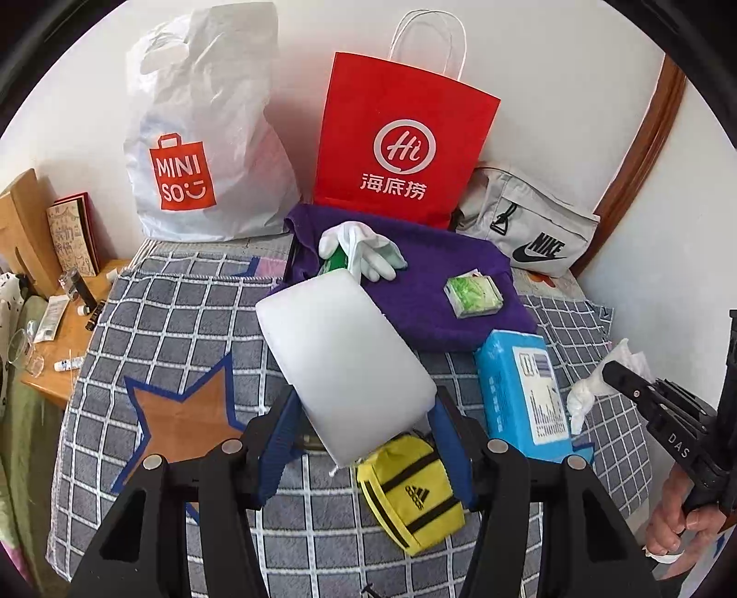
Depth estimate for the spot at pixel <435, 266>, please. 42.3 centimetres
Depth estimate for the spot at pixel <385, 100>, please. 27.4 centimetres
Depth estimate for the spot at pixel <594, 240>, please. 56.9 centimetres
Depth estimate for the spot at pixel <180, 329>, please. 27.4 centimetres
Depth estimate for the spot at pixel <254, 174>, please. 27.9 centimetres
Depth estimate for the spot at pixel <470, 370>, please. 32.9 centimetres
